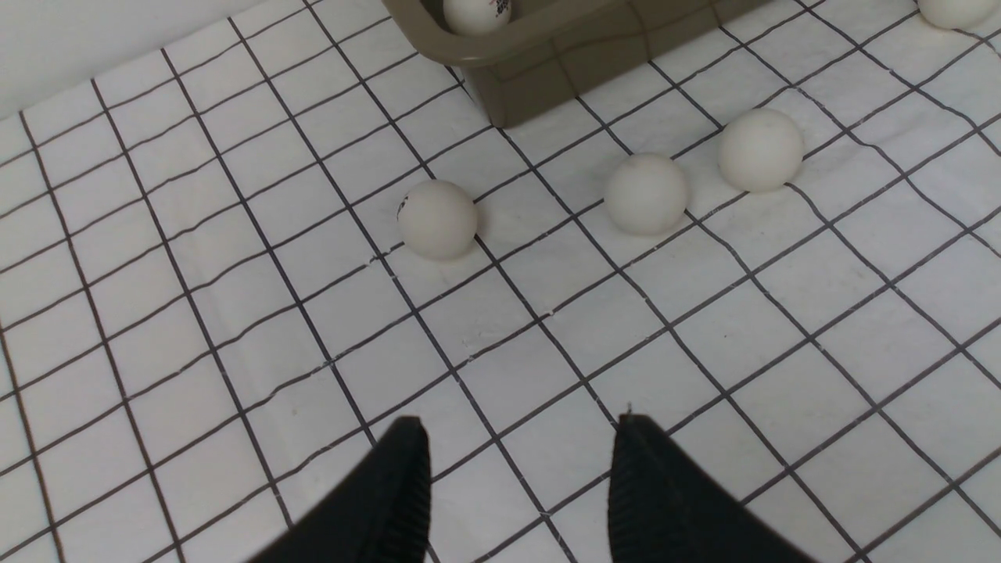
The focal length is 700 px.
- how wide the ball located at (762,147) is? I need it in m. Digits only.
= 0.040
- In this picture, how far from the camera is the ball located at (762,147)? I need it in m. Digits only.
= 0.339
